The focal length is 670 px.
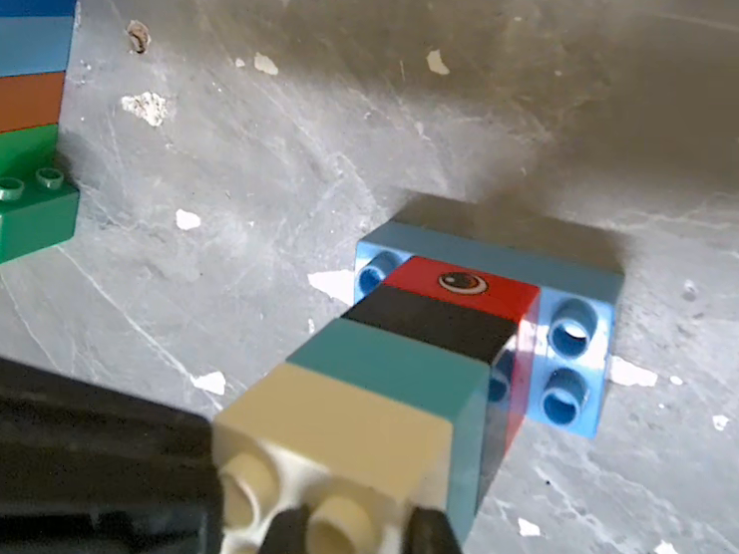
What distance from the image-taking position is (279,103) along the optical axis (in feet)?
0.604

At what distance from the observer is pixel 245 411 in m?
0.100

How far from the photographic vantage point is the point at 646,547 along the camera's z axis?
0.182 metres

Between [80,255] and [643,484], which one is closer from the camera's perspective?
[643,484]

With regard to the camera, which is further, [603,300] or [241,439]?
[603,300]

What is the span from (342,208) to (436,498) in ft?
0.332

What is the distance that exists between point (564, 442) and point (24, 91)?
0.608 feet

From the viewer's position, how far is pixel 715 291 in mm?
154

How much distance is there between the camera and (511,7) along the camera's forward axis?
151 mm

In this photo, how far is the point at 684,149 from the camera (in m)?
0.147

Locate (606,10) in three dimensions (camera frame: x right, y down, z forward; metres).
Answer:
(0.052, -0.055, 0.143)

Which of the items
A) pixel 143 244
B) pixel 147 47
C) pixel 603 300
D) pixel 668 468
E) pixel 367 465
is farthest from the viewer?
pixel 143 244

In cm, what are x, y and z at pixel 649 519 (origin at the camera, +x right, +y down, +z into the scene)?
(6.8, 5.4, 17.9)

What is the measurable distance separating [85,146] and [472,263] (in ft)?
0.458

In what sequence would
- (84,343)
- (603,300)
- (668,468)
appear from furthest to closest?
(84,343) > (668,468) > (603,300)

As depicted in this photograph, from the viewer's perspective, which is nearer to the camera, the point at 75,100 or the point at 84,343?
the point at 75,100

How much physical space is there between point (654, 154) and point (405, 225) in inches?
2.43

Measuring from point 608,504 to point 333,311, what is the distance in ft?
0.276

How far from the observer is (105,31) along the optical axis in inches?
7.95

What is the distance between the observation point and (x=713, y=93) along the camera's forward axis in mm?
141

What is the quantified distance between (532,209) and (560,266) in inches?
0.56

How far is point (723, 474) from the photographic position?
16.8 centimetres

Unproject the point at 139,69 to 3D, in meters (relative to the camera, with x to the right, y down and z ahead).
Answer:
(-0.072, -0.061, 0.201)
